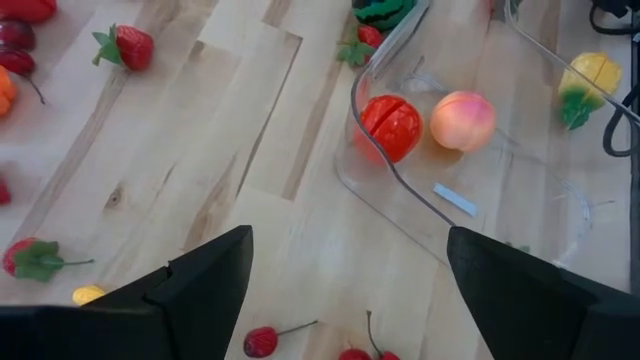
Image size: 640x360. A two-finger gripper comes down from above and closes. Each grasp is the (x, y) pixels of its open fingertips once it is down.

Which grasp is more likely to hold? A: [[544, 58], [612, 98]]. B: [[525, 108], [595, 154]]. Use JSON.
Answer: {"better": "A", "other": "slips"}

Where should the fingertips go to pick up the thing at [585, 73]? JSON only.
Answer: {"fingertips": [[544, 78], [607, 106]]}

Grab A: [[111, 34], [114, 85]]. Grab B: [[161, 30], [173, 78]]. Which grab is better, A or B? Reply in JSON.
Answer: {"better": "A", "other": "slips"}

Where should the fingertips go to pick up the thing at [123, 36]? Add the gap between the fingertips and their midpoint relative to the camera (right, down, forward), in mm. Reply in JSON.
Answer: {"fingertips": [[85, 57], [171, 46]], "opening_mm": 67, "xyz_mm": [-162, -110, 269]}

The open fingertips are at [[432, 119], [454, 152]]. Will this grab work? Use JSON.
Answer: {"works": false, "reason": "too_narrow"}

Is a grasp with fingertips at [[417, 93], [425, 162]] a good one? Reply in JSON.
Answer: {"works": false, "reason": "slips"}

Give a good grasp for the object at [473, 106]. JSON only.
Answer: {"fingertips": [[426, 98], [480, 160]]}

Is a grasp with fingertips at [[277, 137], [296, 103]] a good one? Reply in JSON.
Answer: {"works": false, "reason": "misses"}

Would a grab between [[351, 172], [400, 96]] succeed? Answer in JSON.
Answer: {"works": true}

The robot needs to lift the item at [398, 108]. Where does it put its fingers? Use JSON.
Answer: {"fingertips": [[370, 91], [396, 175]]}

